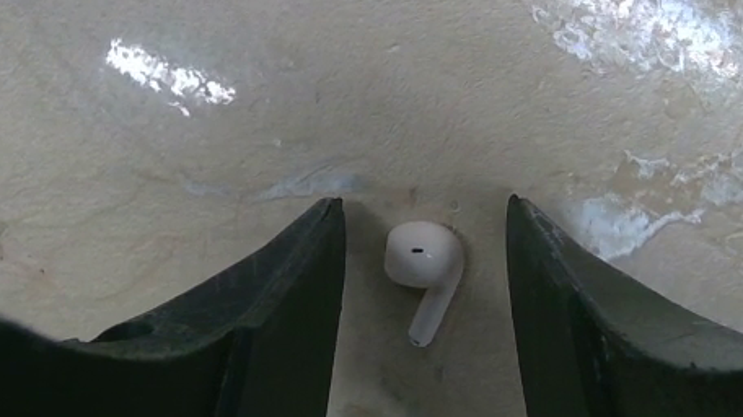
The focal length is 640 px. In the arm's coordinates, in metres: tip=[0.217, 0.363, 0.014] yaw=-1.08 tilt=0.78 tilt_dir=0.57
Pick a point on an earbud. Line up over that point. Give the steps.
Earbud: at (422, 253)
Going straight down, the gripper lands at: (425, 210)
Error right in the image: about -0.001 m
Error up in the image: about -0.010 m
Image right, in the arm's axes = (cos(yaw), sin(yaw)) = (cos(-1.08), sin(-1.08)) = (0.471, -0.882)
Image up, in the arm's axes = (-sin(yaw), cos(yaw)) = (0.882, 0.471)
Move = error right * image right + error up * image up = -0.001 * (0.471, -0.882) + (-0.010) * (0.882, 0.471) = (-0.009, -0.004) m
Target = tip + move = (0.217, 0.363) + (-0.009, -0.004) = (0.208, 0.359) m
Length of the move = sqrt((-0.009)^2 + (-0.004)^2) = 0.010 m
Lined up already (within 0.02 m)? 0.010 < 0.02, so yes
